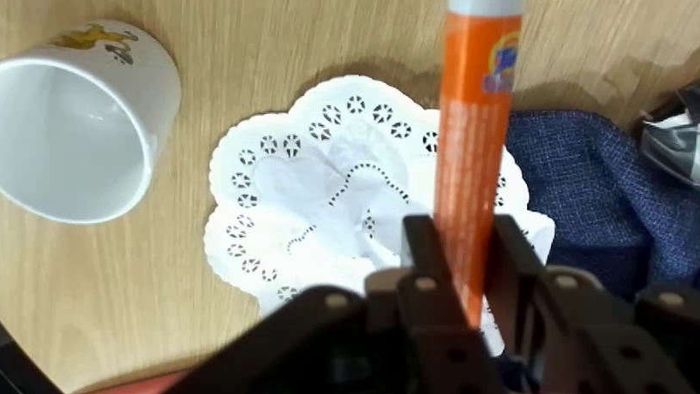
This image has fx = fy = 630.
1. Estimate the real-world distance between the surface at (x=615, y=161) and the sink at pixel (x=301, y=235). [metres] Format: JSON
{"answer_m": null}
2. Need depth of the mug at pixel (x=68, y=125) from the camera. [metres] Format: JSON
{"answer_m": 0.382}
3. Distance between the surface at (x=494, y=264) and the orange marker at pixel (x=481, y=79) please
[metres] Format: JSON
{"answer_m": 0.048}
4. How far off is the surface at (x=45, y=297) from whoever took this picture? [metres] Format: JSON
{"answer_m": 0.494}
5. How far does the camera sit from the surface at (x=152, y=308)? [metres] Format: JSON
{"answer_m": 0.498}
